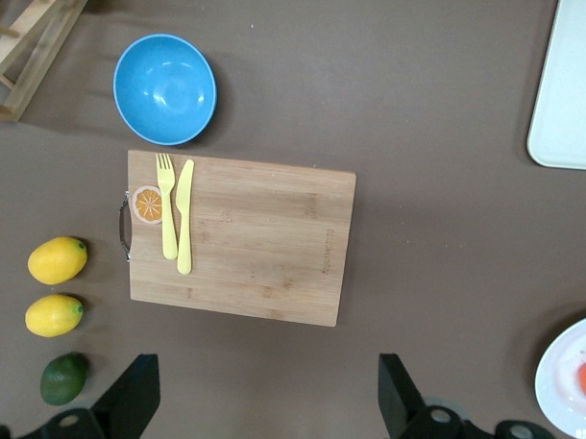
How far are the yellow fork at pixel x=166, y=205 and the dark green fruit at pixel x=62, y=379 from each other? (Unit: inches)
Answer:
That's roughly 13.2 inches.
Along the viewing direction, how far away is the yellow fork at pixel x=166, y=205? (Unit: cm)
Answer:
The yellow fork at pixel x=166, y=205 sits about 54.0 centimetres away.
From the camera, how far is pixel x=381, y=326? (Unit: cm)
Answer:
That's 57.5 centimetres.
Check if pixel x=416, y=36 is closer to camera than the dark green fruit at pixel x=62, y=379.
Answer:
Yes.
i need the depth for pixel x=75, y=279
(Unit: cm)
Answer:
About 60.2 centimetres.
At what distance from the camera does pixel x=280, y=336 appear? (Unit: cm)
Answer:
I'd estimate 59.3 centimetres.
